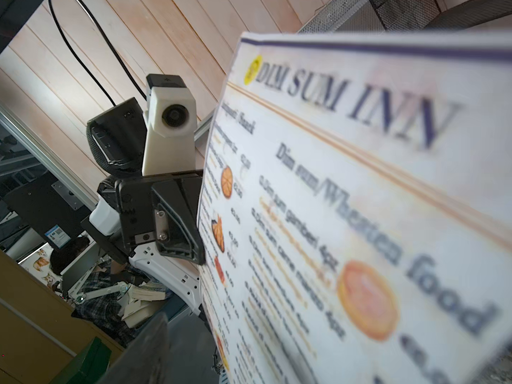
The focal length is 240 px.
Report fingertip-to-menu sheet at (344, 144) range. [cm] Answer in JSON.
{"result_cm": 7.6}

